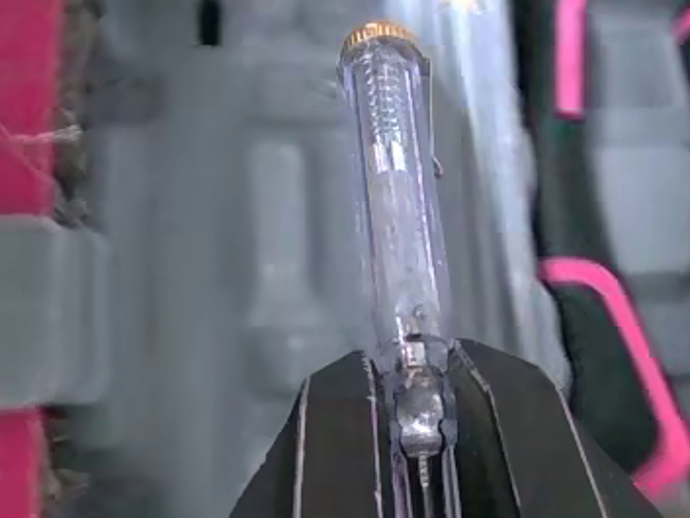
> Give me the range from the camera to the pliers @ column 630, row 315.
13.1 centimetres or so.
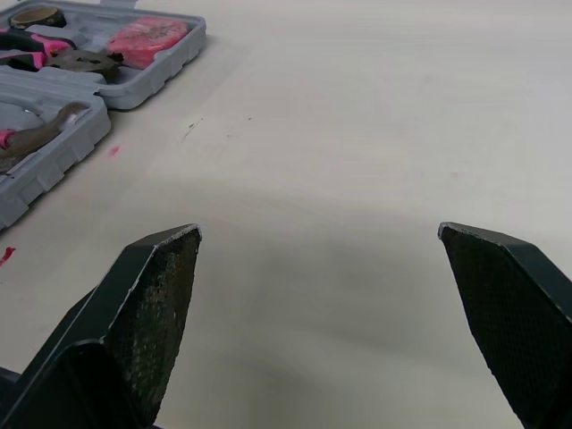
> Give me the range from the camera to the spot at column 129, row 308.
6.0 centimetres or so.
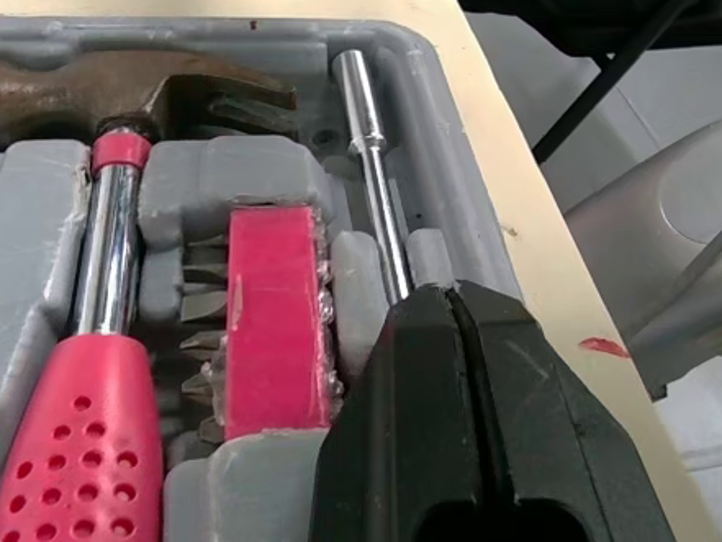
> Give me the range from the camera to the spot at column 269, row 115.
14.0 centimetres or so.
